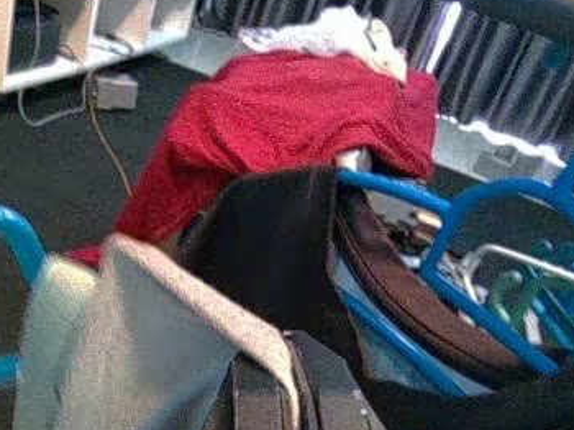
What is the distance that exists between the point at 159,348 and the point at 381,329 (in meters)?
0.19

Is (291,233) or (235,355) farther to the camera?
(291,233)

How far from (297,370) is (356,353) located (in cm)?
19.5

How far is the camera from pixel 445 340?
10.50 inches

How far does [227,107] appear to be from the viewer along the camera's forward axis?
1227mm

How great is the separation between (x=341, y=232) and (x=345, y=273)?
19mm

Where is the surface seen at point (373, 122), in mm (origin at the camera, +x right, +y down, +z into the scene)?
(154, -168, 1256)

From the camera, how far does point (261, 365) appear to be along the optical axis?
3.53 inches

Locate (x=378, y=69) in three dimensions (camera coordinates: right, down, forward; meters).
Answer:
(0.197, -0.319, 1.526)

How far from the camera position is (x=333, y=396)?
0.09 meters

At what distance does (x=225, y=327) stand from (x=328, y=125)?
1.15 metres

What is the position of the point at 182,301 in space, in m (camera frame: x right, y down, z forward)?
(-0.016, 0.013, 0.099)

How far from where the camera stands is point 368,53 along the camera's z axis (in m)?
1.55

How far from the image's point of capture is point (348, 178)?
300mm

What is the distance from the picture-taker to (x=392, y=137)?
1.27m

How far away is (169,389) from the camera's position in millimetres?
99

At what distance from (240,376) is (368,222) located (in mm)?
223

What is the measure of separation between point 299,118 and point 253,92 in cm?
11.9

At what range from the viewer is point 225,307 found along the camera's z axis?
10.0cm
